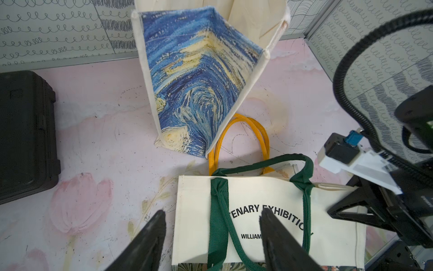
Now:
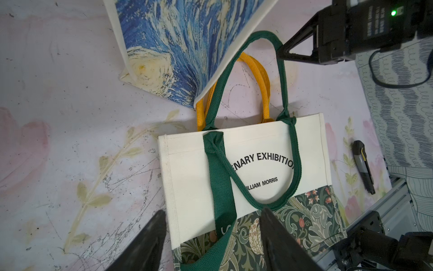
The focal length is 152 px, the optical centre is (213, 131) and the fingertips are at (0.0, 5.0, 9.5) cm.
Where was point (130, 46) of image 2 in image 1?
[163, 128]
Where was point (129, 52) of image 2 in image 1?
[162, 131]
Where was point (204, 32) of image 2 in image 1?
[206, 115]
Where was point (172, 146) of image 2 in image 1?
[187, 184]
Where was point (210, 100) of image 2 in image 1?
[217, 150]
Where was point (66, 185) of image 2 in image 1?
[121, 223]
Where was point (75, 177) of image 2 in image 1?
[126, 217]
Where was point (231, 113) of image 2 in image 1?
[235, 157]
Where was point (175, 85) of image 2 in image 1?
[191, 143]
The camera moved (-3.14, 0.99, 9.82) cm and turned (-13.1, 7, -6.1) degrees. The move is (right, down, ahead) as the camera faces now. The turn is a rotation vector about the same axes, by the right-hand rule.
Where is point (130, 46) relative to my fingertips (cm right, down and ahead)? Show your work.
Same point in image 1: (163, 128)
Lens distortion: small, but non-square pixels can throw off triangulation
Depth ≈ 18.7 cm
Right of the camera ≈ -10.2 cm
Down from the camera ≈ -9.8 cm
From the fingertips = (right, down, depth) - fingertips = (-10.2, -9.8, 18.7) - (0.0, 5.0, 9.5) = (-10.2, -14.8, 9.2) cm
Between the fingers? no
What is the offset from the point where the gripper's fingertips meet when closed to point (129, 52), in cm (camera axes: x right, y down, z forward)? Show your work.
Same point in image 1: (162, 131)
Lens distortion: small, but non-square pixels can throw off triangulation
Depth ≈ 19.5 cm
Right of the camera ≈ -10.8 cm
Down from the camera ≈ -9.5 cm
From the fingertips = (right, down, depth) - fingertips = (-10.8, -9.5, 19.5) - (0.0, 5.0, 9.5) = (-10.8, -14.5, 10.0) cm
Between the fingers? no
